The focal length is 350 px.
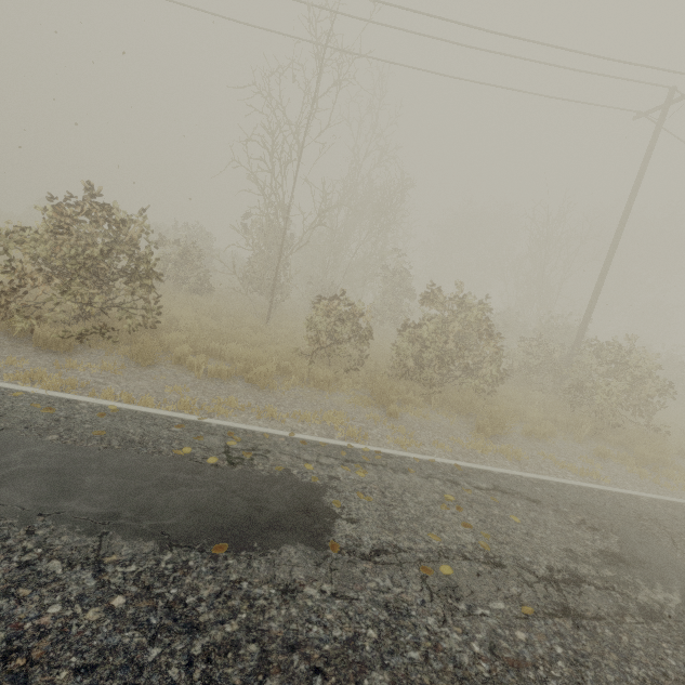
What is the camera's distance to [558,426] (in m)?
10.7

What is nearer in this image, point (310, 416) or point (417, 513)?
point (417, 513)

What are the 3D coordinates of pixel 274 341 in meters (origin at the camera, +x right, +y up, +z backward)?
(-2.37, 0.04, -12.01)

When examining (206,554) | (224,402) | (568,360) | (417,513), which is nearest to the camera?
(206,554)

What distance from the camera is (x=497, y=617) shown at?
3.19 metres

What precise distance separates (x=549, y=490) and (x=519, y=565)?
8.58ft

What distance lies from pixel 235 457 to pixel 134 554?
180 cm

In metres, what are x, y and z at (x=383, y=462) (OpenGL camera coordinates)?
(0.66, -1.92, -5.55)

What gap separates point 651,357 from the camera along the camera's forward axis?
10.6 m

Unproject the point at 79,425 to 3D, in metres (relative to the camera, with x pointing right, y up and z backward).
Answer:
(-3.41, -1.08, -4.49)

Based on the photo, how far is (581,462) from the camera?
821cm

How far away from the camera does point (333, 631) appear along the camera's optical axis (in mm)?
2692

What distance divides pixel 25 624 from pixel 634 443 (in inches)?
520

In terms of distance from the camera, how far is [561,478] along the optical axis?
6696mm

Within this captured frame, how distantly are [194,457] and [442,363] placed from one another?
303 inches

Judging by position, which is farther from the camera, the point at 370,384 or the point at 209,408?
the point at 370,384

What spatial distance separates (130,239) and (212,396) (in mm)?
4520

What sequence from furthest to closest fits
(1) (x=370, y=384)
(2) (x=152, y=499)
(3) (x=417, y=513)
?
(1) (x=370, y=384)
(3) (x=417, y=513)
(2) (x=152, y=499)

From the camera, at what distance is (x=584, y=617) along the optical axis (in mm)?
3437

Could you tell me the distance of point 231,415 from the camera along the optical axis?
6.08 m

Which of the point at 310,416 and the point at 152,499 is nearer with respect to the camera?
the point at 152,499
